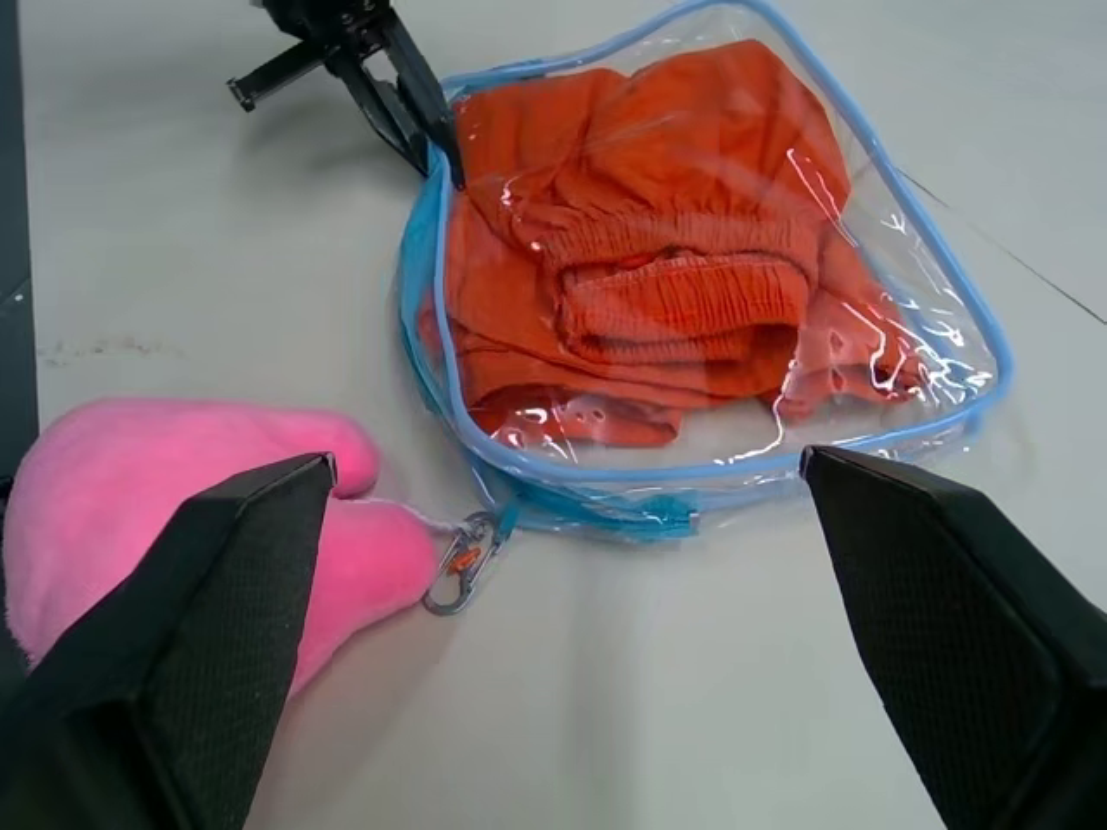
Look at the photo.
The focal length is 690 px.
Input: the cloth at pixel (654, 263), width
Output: roughly 0.165 metres
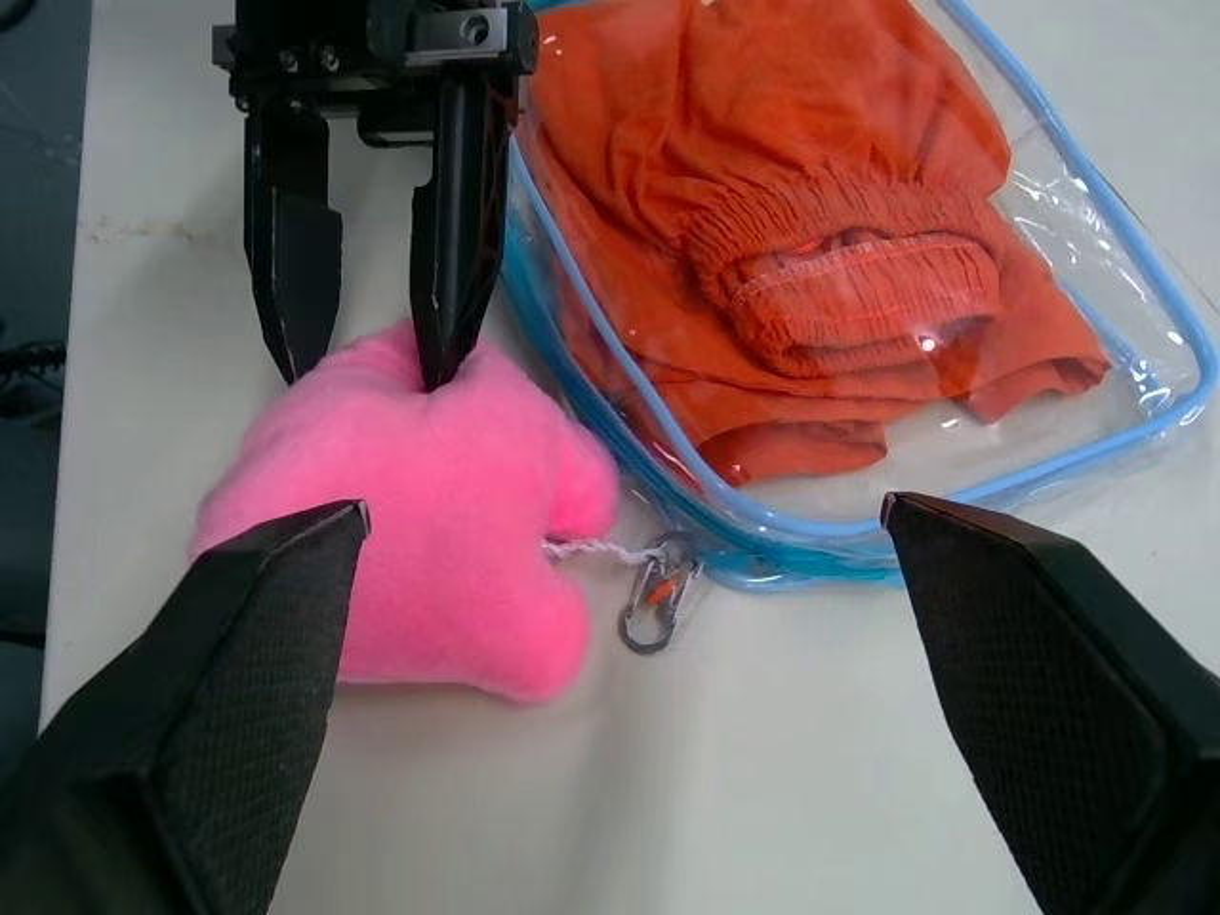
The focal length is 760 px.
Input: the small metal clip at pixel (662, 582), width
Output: roughly 0.014 metres
